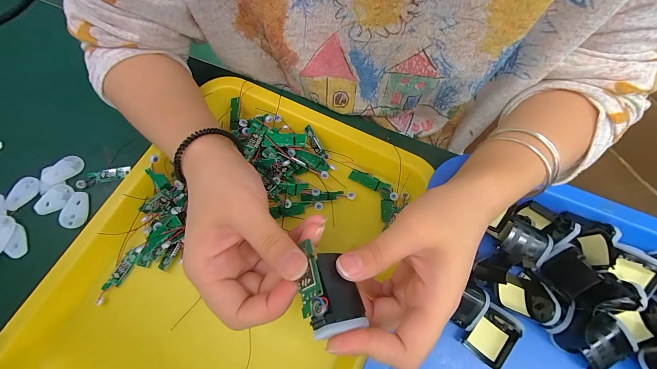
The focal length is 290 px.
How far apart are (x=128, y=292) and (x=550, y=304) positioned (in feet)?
1.187

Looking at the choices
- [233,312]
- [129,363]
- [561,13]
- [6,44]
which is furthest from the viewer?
[6,44]

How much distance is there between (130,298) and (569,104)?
1.344 ft

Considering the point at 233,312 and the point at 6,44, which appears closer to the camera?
the point at 233,312

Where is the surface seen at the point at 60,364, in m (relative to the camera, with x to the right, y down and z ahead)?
(-0.211, 0.142, 0.231)

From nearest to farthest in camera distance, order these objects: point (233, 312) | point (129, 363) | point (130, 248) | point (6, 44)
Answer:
1. point (233, 312)
2. point (129, 363)
3. point (130, 248)
4. point (6, 44)

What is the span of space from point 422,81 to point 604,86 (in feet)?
0.443

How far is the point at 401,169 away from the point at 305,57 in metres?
0.133

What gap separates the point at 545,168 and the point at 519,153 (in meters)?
0.026

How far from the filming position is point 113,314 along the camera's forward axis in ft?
0.840

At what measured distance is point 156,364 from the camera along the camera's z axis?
24.1cm

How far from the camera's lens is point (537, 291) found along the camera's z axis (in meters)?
0.251

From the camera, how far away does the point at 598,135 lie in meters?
0.228

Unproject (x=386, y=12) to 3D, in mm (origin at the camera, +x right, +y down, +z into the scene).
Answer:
(44, -130, 220)

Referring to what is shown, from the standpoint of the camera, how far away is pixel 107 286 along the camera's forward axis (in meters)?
0.262

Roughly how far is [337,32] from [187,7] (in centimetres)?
12.3

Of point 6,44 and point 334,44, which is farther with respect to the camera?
point 6,44

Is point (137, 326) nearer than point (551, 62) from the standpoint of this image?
No

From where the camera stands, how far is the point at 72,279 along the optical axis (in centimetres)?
24.5

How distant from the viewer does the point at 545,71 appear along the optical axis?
23.7 centimetres

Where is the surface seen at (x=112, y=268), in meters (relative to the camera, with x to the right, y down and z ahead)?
(-0.198, 0.077, 0.268)

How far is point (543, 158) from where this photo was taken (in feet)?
0.686

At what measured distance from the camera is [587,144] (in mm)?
230
